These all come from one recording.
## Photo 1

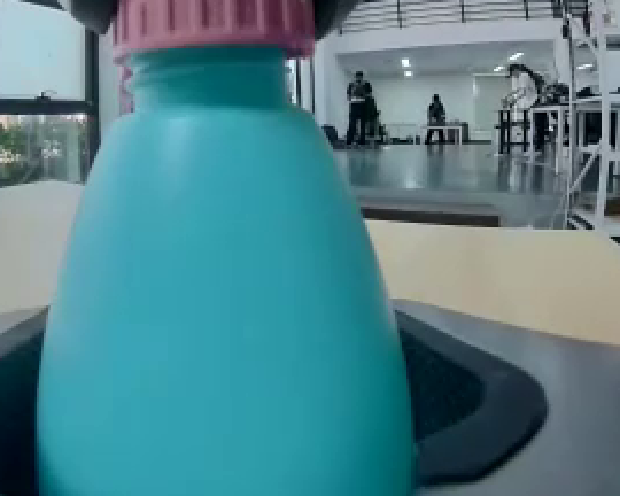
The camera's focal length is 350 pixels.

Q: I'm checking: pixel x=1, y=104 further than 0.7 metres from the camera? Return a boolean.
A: true
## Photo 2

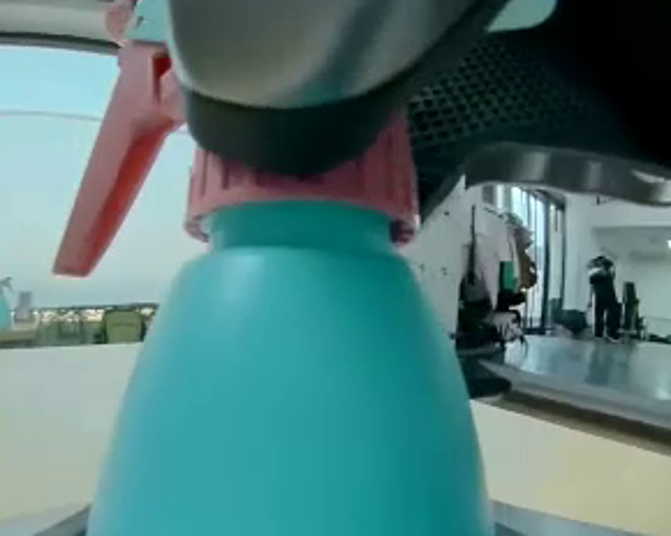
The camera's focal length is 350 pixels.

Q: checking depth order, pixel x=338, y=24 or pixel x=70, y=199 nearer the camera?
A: pixel x=338, y=24
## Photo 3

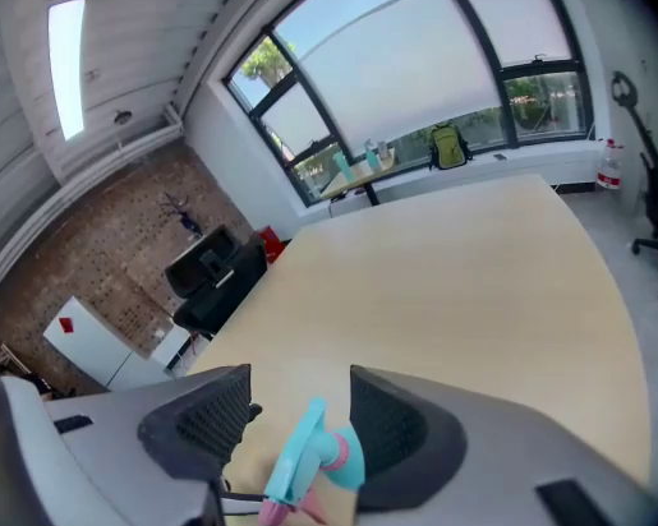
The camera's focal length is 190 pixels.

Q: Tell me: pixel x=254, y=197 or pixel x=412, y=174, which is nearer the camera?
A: pixel x=412, y=174
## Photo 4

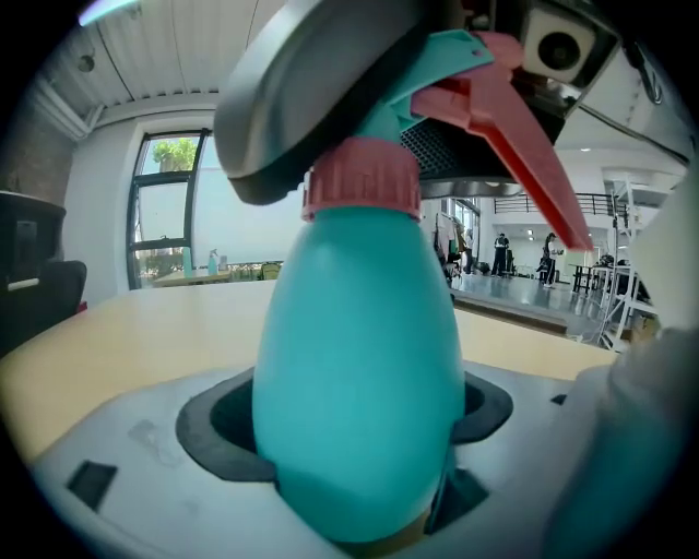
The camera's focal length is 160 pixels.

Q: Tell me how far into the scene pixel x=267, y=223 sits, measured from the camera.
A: ~2.1 metres
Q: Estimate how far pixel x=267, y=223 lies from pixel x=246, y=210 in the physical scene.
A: ~0.3 metres
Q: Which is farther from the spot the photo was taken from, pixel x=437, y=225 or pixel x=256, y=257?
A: pixel x=437, y=225
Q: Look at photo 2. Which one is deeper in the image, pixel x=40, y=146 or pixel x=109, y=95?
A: pixel x=109, y=95
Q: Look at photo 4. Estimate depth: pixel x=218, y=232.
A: ~1.8 metres
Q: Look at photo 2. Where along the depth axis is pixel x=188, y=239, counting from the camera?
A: ~2.4 metres
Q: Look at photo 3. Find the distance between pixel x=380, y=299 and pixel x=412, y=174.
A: ~2.0 metres
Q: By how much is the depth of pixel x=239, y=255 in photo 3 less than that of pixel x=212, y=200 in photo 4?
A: 0.9 metres
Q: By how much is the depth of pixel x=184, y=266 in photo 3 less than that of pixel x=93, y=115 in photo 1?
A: 1.7 metres
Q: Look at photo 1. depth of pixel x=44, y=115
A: ~1.9 metres
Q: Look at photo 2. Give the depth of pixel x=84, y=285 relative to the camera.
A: ~2.0 metres
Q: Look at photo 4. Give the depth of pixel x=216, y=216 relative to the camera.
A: ~1.8 metres
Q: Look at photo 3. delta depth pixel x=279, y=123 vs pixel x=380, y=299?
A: ~1.8 metres
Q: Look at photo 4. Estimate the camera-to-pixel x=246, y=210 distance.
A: ~1.9 metres
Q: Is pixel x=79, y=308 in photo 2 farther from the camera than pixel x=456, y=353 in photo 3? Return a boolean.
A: true
